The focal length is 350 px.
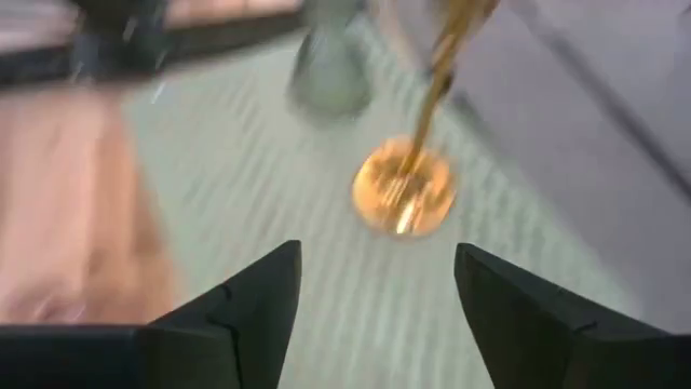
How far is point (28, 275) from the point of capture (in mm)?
353

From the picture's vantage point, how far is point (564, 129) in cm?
166.7

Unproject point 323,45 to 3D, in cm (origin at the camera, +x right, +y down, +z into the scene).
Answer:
(-1.6, -10.4, 24.1)

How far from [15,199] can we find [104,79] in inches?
7.27

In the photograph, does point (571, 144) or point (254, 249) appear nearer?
point (254, 249)

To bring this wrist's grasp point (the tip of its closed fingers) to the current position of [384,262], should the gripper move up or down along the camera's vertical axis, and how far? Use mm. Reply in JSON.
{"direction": "down", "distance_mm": 21}

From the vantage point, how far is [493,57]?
1.901 meters

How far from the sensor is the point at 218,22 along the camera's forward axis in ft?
1.764

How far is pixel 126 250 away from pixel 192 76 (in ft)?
0.864

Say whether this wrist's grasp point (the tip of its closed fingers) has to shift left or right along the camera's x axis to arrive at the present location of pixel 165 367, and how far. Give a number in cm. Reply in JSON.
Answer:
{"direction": "left", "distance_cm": 3.1}

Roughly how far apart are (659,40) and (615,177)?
1132 millimetres

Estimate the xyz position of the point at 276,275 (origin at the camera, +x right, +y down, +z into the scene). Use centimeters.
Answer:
(-1.6, 1.8, 8.1)

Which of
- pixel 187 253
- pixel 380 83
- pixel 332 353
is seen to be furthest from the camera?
pixel 187 253

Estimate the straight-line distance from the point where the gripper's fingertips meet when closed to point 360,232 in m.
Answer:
0.116

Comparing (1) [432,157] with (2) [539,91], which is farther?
(2) [539,91]

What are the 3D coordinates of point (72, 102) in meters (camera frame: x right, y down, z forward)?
(-0.367, -0.127, 0.466)

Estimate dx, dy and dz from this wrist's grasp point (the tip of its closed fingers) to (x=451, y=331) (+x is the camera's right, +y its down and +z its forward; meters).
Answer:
(0.049, 0.057, 0.087)

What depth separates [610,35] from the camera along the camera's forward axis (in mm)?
2032

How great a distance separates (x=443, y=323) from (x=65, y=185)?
0.443m

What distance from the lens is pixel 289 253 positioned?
0.308 ft

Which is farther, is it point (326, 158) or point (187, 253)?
point (187, 253)

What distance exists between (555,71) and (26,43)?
7.006ft

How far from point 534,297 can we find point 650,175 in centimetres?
198.9

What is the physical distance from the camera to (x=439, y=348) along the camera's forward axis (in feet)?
0.629

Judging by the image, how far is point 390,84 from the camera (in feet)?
0.958

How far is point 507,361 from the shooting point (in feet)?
0.249

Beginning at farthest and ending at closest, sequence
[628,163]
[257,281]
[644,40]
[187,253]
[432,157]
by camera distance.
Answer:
1. [644,40]
2. [628,163]
3. [187,253]
4. [432,157]
5. [257,281]
